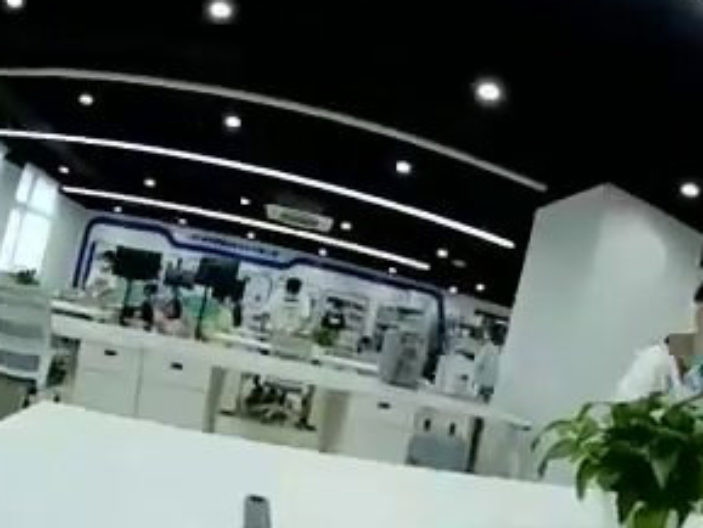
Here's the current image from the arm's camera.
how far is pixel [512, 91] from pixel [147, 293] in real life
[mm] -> 4062 mm
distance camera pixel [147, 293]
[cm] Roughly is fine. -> 522 cm
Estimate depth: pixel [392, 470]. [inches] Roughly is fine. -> 42 in
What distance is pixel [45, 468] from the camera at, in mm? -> 636 mm
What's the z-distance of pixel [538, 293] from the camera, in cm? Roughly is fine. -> 355 cm
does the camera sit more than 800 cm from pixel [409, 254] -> Nope
